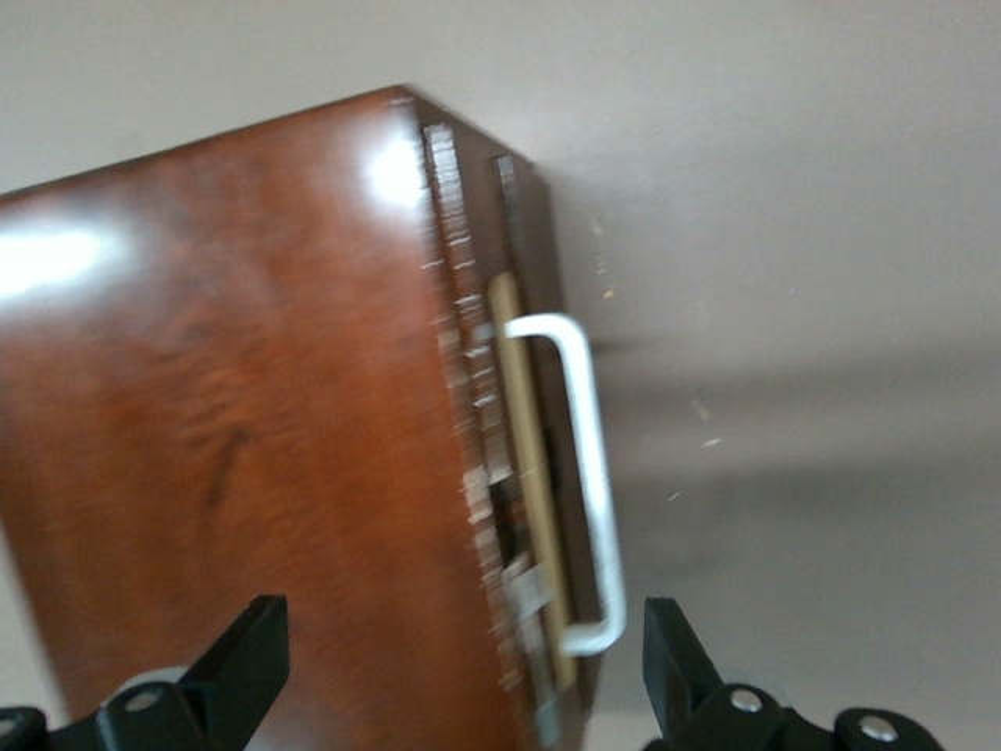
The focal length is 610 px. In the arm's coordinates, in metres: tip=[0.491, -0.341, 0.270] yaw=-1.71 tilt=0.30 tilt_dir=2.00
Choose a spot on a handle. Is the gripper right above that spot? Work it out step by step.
Handle: at (585, 640)
Where the gripper would land: (547, 458)
Error right in the picture ≈ 0.019 m
Error up in the picture ≈ -0.091 m
Picture right, in the arm's axes = (cos(yaw), sin(yaw)) = (cos(-1.71), sin(-1.71)) = (-0.139, -0.990)
Picture up, in the arm's axes = (-sin(yaw), cos(yaw)) = (0.990, -0.139)
Move = error right * picture right + error up * picture up = 0.019 * (-0.139, -0.990) + (-0.091) * (0.990, -0.139) = (-0.093, -0.006) m
New position = tip + move = (0.491, -0.341) + (-0.093, -0.006) = (0.398, -0.347) m
Length of the move = sqrt((-0.093)^2 + (-0.006)^2) = 0.093 m
Lined up (within 0.02 m)? 0.093 >= 0.02, so no
